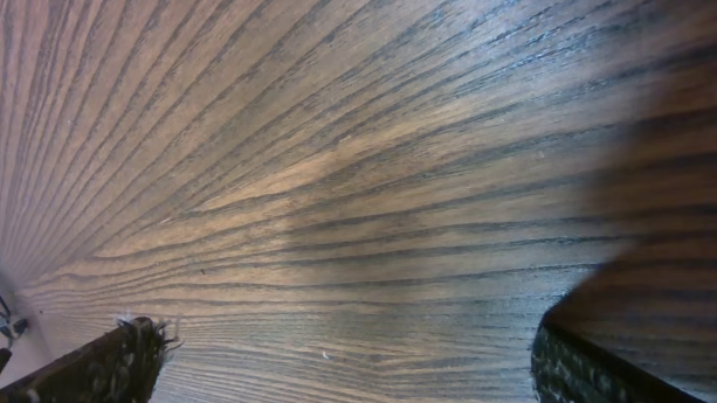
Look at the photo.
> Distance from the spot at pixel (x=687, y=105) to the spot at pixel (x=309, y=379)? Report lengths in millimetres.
Somewhere around 156 millimetres.
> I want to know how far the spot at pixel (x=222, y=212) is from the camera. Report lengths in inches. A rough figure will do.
Estimated at 6 inches.
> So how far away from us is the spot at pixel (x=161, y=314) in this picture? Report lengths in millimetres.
The camera is 220 millimetres from the spot at pixel (x=161, y=314).
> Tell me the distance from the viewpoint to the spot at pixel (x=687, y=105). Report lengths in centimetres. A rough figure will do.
Depth: 7 centimetres.
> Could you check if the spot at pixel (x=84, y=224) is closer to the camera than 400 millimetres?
yes
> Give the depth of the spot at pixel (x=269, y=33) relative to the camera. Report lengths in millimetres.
The depth is 103 millimetres.
